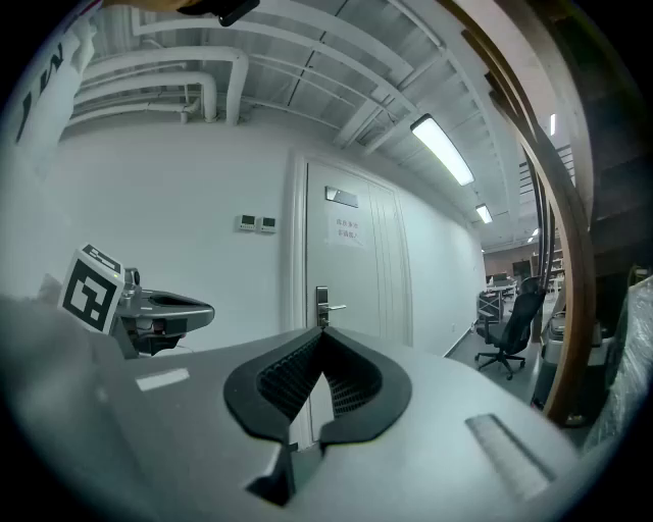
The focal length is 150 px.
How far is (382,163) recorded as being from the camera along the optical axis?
1.410m

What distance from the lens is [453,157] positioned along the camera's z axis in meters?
1.001

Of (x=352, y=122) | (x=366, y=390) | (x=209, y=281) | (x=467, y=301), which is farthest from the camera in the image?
(x=467, y=301)

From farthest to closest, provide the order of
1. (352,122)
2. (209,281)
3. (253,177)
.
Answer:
1. (352,122)
2. (253,177)
3. (209,281)

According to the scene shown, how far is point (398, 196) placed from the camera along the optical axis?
4.598ft

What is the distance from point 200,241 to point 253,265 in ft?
0.941

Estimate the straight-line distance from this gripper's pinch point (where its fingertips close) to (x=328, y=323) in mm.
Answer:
795

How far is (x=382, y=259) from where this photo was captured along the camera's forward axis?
3.725 feet

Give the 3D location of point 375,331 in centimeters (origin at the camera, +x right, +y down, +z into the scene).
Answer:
(35.0, 52.6, 100.2)

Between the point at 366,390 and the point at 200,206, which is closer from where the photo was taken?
the point at 366,390

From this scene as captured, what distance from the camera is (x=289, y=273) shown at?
77.5 centimetres

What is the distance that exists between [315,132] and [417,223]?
1.348 meters

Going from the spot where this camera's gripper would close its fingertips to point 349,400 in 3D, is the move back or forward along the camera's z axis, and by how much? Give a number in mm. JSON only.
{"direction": "back", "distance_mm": 35}

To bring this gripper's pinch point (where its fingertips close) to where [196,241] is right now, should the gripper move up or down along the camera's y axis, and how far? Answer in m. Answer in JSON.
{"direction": "up", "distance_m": 0.131}

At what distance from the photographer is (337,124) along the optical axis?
1098 mm

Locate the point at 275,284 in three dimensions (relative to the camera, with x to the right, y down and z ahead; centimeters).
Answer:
(-25.5, 13.9, 75.3)

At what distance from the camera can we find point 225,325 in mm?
606

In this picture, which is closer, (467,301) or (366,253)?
(366,253)

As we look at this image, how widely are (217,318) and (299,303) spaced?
16.00 inches

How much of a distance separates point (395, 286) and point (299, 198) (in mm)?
966

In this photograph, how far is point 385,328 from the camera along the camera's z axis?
104.4cm

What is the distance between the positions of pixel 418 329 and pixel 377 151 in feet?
6.095

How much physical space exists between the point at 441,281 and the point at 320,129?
2.049m

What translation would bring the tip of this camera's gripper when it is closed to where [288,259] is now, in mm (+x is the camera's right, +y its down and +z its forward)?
(-192, -43, 684)

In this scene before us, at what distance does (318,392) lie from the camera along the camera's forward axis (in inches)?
28.08

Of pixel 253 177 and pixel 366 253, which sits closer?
pixel 253 177

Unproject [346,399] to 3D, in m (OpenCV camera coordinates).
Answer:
(0.012, 0.087, 0.074)
